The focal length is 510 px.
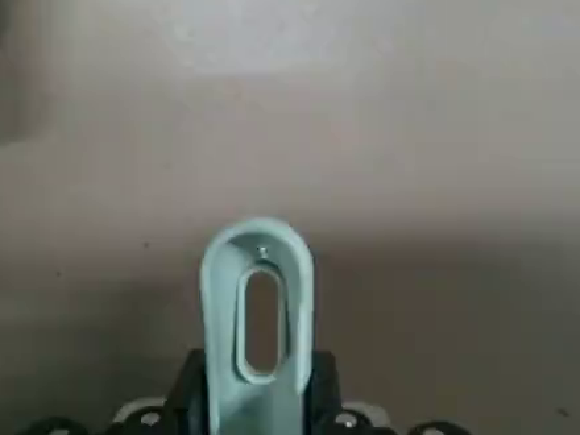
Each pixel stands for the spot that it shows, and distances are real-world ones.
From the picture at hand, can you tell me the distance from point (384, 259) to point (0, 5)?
0.253 metres

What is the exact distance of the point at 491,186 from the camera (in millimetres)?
247

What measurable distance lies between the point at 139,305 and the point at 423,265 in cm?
15.8

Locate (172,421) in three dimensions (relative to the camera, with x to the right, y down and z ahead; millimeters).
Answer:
(-26, 44, 111)

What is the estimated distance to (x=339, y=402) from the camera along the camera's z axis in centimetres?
11.8

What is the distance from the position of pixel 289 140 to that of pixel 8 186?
0.168 meters

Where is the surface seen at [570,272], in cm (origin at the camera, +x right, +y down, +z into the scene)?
(13.5, 2.6, 24.5)

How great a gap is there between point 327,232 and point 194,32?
0.125 metres

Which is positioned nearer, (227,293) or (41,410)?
(227,293)

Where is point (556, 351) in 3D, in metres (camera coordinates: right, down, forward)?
(0.132, 0.066, 0.251)

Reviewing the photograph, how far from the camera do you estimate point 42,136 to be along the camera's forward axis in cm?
28.7

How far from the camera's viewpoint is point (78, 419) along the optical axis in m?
0.306

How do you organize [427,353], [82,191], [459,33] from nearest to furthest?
[459,33]
[427,353]
[82,191]

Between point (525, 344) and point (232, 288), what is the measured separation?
17.6 cm

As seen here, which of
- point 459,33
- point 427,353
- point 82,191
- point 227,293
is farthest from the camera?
point 82,191

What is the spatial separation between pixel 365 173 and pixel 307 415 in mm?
141

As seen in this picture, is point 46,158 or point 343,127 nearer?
point 343,127

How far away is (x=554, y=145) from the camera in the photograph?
0.240m

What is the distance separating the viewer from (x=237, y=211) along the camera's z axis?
0.272 m

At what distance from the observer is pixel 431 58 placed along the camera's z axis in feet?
0.805

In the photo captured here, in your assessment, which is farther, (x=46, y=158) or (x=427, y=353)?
(x=46, y=158)

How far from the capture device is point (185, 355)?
287 mm

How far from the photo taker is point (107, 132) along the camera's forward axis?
0.280 metres
